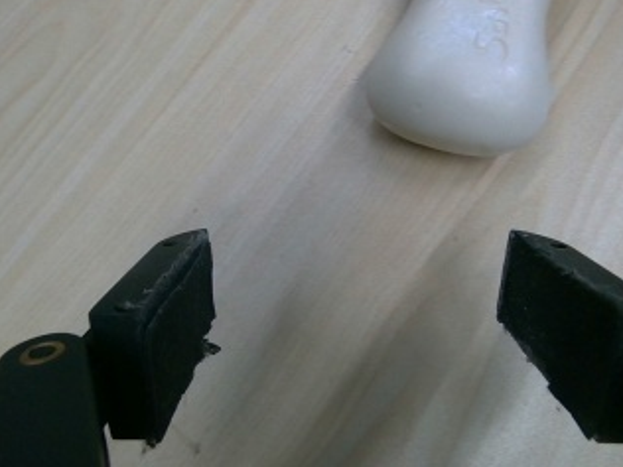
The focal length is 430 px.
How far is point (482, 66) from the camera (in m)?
0.110
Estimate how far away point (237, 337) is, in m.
0.131
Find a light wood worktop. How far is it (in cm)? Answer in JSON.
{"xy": [101, 142], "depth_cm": 15.2}
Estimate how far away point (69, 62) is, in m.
0.161
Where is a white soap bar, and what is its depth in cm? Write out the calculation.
Position in the image: (462, 67)
Edge pixels: (363, 75), (549, 75)
Size in the image = 549 - 363 = 186 px
True size: about 5.0 cm
Depth = focal length * true size / size in the image = 430 * 5.0 / 186 = 11.6 cm
